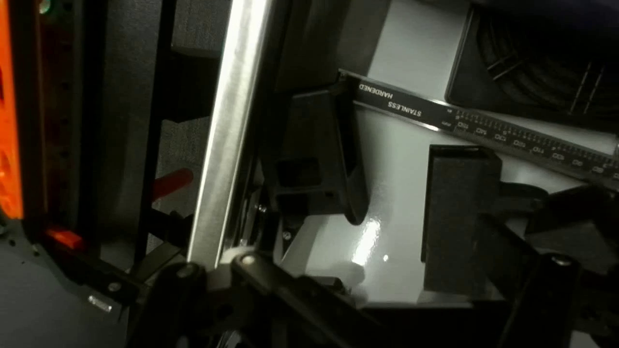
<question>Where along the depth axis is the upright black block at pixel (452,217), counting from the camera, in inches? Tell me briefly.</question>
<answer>Along the camera's viewing axis, the upright black block at pixel (452,217) is 7.4 in out.</answer>
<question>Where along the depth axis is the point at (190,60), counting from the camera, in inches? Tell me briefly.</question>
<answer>Along the camera's viewing axis, the point at (190,60) is 15.9 in out.</answer>
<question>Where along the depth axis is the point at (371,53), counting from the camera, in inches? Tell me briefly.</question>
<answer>Along the camera's viewing axis, the point at (371,53) is 8.0 in out.</answer>
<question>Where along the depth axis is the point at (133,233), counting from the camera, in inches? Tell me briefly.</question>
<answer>Along the camera's viewing axis, the point at (133,233) is 11.3 in out.</answer>
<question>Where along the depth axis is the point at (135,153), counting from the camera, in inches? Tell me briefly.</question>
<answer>Along the camera's viewing axis, the point at (135,153) is 10.3 in out.</answer>
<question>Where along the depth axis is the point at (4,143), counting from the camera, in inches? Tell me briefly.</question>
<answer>Along the camera's viewing axis, the point at (4,143) is 9.4 in out.</answer>
